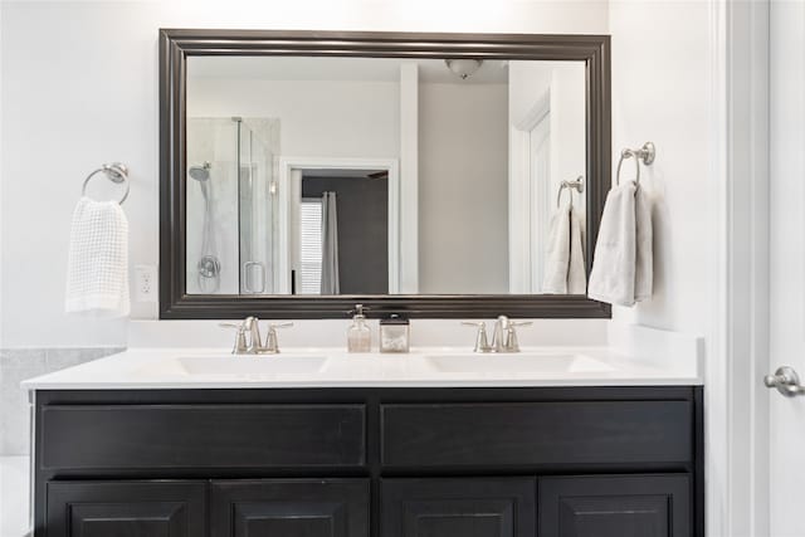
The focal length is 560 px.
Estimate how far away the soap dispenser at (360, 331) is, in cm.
173.0
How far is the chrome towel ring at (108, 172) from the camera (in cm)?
177.3
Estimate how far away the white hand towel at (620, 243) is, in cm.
153.6
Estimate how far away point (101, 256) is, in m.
1.650
